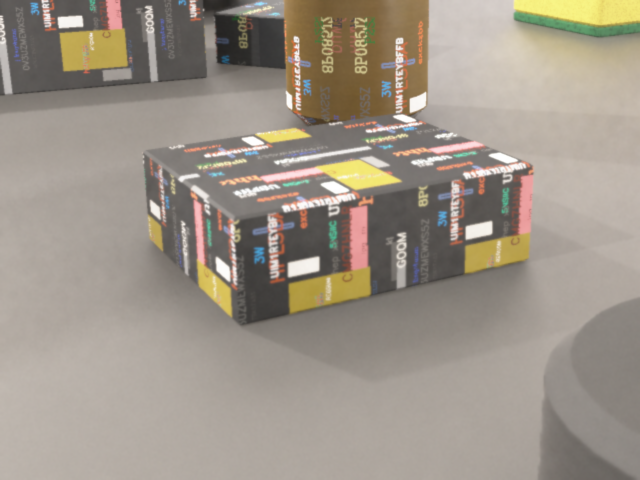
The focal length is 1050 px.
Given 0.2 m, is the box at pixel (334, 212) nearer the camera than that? no
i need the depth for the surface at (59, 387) Close to 0.238 m.
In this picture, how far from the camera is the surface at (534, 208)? The camera is 0.348 m from the surface at (534, 208).
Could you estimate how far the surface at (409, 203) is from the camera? The depth is 0.278 m.
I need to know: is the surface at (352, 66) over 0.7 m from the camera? no
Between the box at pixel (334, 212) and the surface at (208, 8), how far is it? approx 0.546 m
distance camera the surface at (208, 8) Somewhere near 0.781 m.
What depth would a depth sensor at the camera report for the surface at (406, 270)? About 0.285 m.
